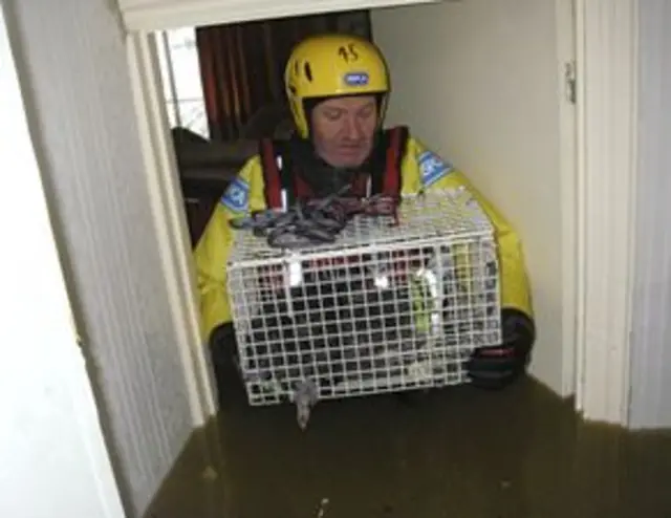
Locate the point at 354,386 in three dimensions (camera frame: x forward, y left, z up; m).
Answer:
(1.62, -0.04, -0.29)

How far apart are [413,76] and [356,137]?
1.58 feet

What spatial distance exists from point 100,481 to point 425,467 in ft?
2.72

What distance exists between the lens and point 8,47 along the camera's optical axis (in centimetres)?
67

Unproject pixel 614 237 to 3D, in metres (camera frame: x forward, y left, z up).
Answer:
(1.39, -0.55, 0.04)

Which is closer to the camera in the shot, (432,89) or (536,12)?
(536,12)

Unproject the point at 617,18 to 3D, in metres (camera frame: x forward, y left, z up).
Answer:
(1.26, -0.50, 0.43)

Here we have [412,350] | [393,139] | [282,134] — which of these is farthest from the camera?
[282,134]

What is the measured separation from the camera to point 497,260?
1.61 m

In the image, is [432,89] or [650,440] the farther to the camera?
[432,89]

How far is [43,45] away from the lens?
114 centimetres

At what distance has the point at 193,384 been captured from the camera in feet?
5.44

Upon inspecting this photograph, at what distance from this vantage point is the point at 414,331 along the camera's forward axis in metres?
1.59

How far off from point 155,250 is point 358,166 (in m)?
0.61

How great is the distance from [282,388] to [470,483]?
1.55ft

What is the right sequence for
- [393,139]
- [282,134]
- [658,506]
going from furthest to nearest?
[282,134] → [393,139] → [658,506]

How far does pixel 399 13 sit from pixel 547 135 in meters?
0.90

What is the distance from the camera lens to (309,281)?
157 cm

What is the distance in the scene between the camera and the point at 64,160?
118 centimetres

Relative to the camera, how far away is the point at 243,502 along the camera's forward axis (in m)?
1.42

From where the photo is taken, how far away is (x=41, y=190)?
0.69 meters

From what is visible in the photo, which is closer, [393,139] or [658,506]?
[658,506]

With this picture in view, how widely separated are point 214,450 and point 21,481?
94cm
